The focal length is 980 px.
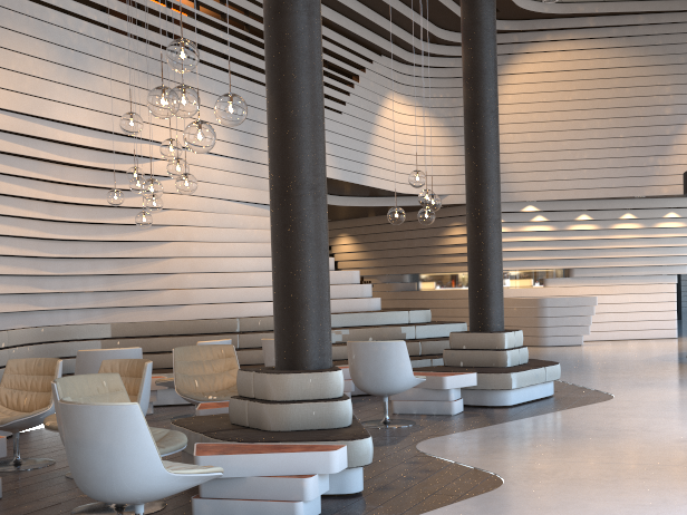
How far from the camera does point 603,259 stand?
62.2ft

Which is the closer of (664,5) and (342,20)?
(342,20)

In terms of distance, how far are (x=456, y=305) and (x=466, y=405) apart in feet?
32.8

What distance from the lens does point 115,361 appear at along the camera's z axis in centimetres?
717

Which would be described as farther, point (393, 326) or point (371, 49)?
point (371, 49)

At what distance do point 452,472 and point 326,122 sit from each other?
9.33 meters

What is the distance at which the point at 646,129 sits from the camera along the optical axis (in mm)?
17702

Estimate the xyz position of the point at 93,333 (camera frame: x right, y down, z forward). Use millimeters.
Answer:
(-2749, 846, 10916)

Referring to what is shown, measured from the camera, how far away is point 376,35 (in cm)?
1652

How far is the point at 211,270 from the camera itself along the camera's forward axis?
1151 centimetres

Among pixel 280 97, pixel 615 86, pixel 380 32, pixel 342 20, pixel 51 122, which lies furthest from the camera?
pixel 615 86

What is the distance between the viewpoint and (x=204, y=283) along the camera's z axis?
11.4m

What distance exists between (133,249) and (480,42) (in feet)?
14.3

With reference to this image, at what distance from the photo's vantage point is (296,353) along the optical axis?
20.5 ft

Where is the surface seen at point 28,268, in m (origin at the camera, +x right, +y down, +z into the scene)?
(-3.10, 0.11, 9.86)

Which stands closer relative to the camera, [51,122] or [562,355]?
[51,122]

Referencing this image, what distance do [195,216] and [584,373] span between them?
5329 mm

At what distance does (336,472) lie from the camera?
5.18m

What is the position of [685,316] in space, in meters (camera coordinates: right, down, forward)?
(10.45, 1.79, 29.60)

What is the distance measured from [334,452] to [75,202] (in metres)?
5.84

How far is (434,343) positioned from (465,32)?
3641 mm

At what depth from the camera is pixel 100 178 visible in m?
10.4

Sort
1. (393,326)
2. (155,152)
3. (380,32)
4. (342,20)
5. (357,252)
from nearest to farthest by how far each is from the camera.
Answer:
(155,152)
(393,326)
(342,20)
(380,32)
(357,252)
